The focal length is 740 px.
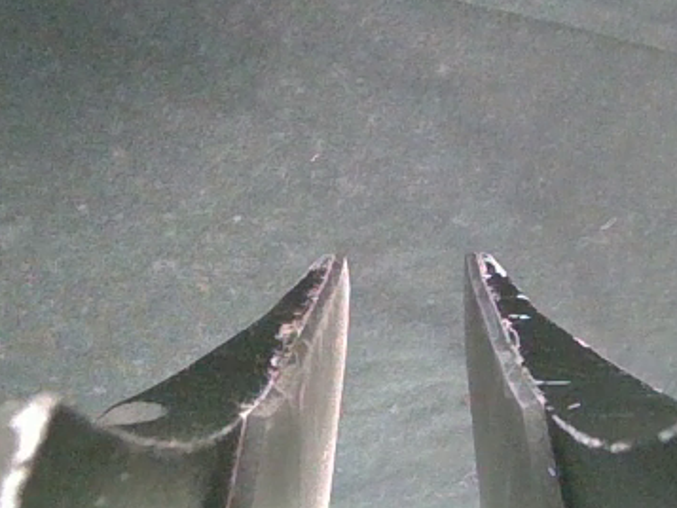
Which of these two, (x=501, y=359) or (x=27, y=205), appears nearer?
(x=501, y=359)

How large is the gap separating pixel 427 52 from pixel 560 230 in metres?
0.107

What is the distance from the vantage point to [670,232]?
315 millimetres

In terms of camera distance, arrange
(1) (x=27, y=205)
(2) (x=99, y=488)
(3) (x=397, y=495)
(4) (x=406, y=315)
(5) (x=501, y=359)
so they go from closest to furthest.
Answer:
1. (2) (x=99, y=488)
2. (5) (x=501, y=359)
3. (1) (x=27, y=205)
4. (4) (x=406, y=315)
5. (3) (x=397, y=495)

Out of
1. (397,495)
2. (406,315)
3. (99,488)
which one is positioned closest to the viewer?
(99,488)

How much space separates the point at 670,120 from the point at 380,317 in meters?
0.134

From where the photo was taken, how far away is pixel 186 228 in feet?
0.615

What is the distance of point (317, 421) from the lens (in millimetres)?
103

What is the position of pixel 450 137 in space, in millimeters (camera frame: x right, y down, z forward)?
(33, -34, 214)

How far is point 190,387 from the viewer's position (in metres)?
0.087

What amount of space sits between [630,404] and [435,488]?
0.269 m

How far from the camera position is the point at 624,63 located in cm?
23.7

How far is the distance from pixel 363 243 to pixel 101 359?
0.077m

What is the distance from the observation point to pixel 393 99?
19.6 cm

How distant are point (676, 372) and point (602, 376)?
1.188 feet

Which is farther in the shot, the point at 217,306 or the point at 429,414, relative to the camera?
the point at 429,414

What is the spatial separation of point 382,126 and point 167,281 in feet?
0.226

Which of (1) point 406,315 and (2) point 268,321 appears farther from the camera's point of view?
(1) point 406,315

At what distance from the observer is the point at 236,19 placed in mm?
162

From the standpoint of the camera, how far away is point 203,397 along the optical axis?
0.274 ft

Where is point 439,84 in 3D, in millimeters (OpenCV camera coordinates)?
(28, -47, 201)

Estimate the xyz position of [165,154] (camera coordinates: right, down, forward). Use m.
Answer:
(-0.039, -0.023, 0.173)

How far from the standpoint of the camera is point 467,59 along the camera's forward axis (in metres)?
0.201
